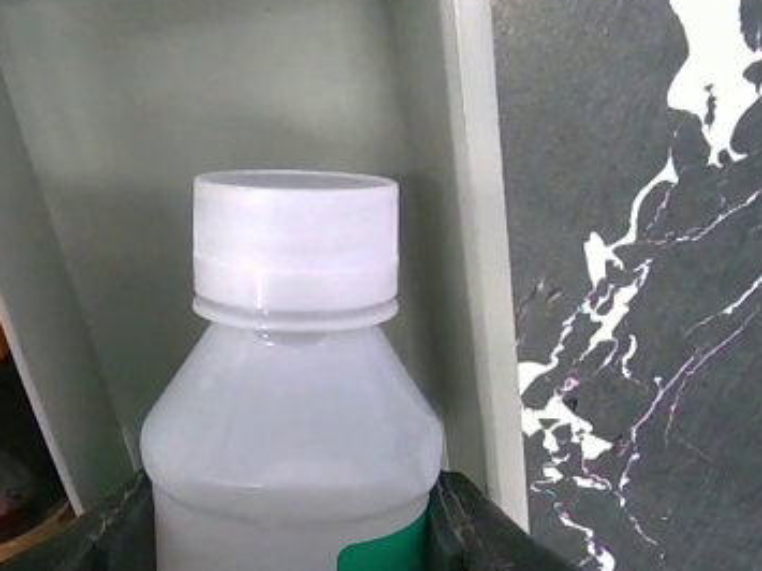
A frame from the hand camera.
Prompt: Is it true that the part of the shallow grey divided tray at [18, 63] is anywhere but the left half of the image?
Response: no

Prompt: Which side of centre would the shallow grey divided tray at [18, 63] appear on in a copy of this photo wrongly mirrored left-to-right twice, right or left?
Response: left

